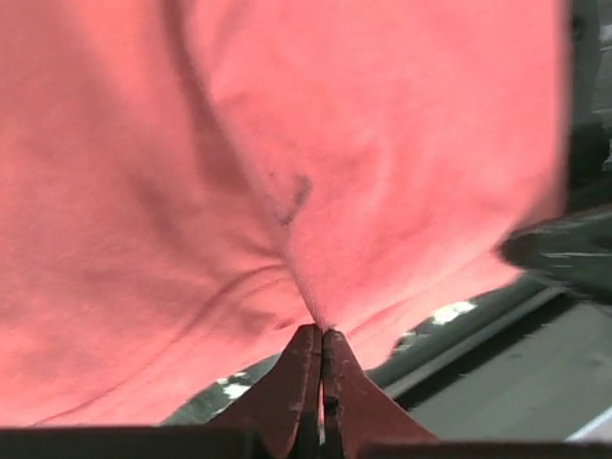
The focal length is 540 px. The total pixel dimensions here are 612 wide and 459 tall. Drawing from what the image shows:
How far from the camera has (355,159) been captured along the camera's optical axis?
0.19 metres

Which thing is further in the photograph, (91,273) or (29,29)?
(91,273)

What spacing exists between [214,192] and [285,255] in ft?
0.10

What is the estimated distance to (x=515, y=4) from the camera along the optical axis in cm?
19.8

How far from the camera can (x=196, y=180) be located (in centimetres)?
17.1

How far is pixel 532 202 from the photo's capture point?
0.22 metres

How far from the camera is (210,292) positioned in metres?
0.18

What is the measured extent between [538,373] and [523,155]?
0.16 meters

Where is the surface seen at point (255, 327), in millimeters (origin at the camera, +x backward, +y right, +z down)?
(-192, -18, 35)

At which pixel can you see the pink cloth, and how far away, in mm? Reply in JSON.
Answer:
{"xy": [232, 141], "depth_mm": 170}

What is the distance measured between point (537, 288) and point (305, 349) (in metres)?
0.21

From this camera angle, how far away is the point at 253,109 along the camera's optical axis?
16.9 cm

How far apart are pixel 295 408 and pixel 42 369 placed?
121mm

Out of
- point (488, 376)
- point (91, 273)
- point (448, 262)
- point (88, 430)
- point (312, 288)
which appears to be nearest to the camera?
point (88, 430)

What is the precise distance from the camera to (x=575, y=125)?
244mm

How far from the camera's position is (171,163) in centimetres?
16.7

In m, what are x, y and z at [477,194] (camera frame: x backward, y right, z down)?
(-0.211, 0.067, -0.014)

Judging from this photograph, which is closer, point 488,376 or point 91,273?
point 91,273
